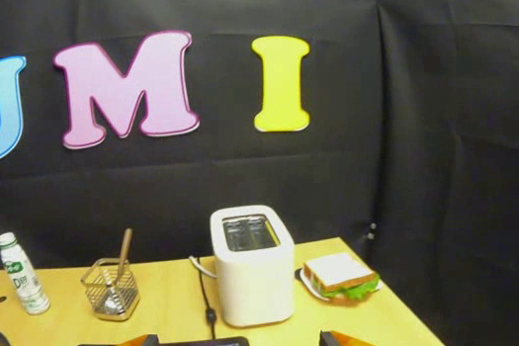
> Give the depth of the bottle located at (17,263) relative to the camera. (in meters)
0.545m
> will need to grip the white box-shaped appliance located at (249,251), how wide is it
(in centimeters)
12.7cm
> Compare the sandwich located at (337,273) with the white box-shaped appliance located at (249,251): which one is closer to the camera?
the white box-shaped appliance
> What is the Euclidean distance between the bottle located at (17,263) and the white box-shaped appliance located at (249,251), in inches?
19.4in
